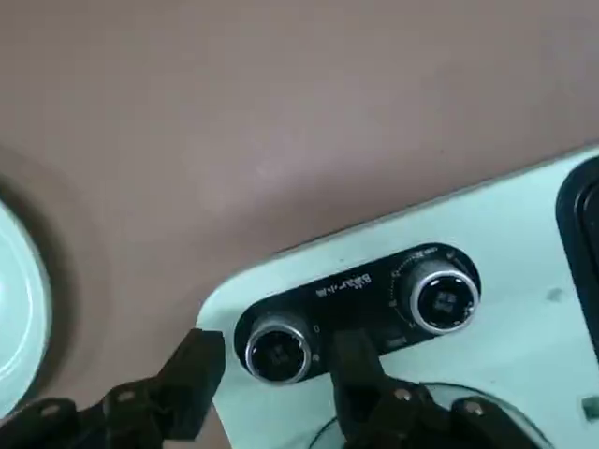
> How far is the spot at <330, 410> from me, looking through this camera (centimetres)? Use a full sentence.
Seen from the camera, the spot at <330, 410> lies at a depth of 20.0 cm.
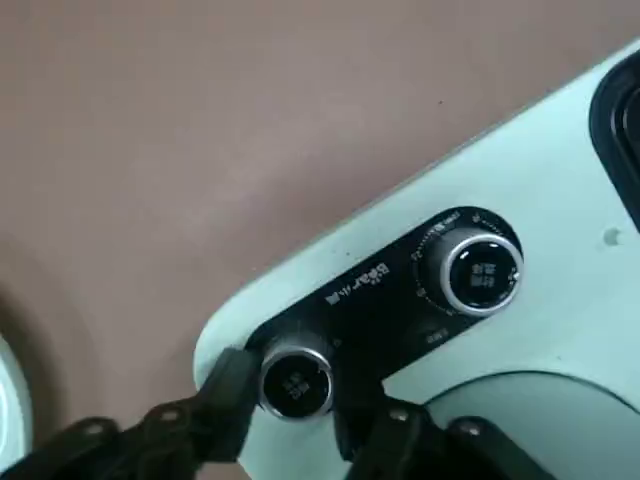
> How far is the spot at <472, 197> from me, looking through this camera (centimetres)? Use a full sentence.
Seen from the camera, the spot at <472, 197> lies at a depth of 16.5 cm.
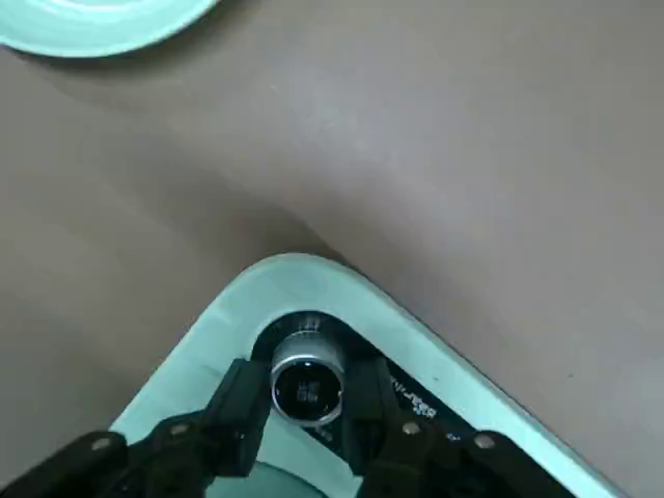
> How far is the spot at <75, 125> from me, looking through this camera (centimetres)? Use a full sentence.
Seen from the camera, the spot at <75, 125> lies at a depth of 21.0 cm.
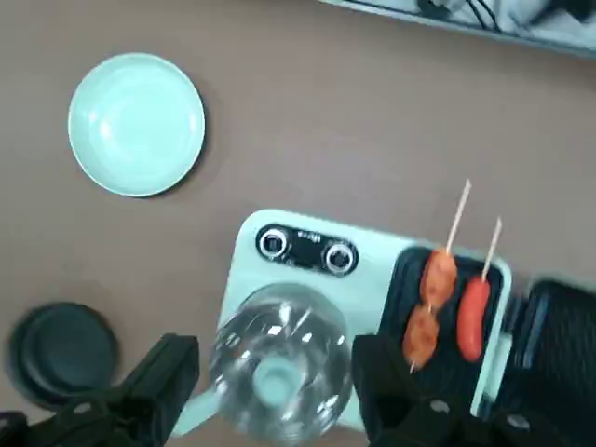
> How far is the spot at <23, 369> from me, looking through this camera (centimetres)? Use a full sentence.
Seen from the camera, the spot at <23, 369> lies at a depth of 54.2 cm.
